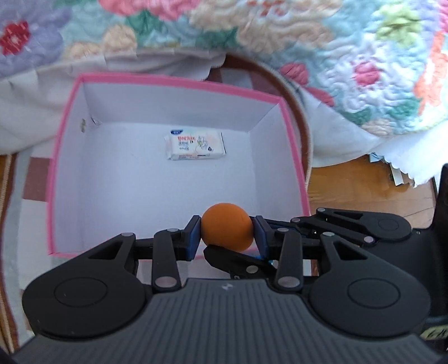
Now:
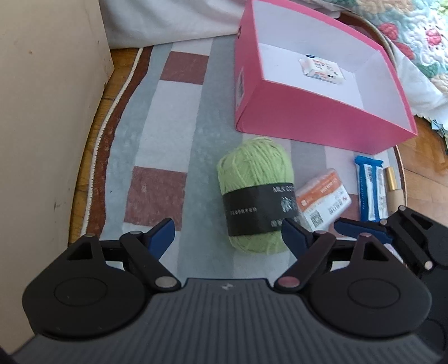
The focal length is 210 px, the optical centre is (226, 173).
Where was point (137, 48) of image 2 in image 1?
[7, 154]
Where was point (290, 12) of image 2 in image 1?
[134, 88]
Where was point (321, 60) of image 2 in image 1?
[192, 132]
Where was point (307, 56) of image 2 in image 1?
[172, 133]
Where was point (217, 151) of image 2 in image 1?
hidden
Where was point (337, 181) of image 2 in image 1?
hidden
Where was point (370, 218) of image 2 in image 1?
hidden
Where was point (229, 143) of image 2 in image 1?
hidden
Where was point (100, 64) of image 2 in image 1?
out of view
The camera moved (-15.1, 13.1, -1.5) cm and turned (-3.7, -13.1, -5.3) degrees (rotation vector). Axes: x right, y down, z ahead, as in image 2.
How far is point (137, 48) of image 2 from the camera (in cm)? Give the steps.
Same point in image 1: (7, 154)
Lens distortion: too large to triangulate
Depth ≈ 28.1 cm
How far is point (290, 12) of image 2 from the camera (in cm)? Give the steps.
Same point in image 1: (134, 88)
Lens distortion: too large to triangulate
Depth ≈ 25.1 cm
